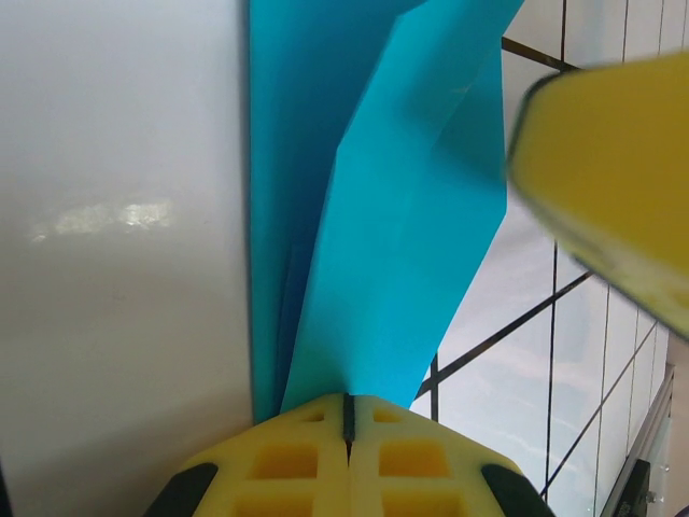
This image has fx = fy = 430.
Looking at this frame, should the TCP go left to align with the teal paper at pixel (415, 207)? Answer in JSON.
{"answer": false}
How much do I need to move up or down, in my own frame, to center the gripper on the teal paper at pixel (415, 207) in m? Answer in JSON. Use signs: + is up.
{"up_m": 0.036}
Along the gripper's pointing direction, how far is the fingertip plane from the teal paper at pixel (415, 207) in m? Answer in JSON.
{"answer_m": 0.034}
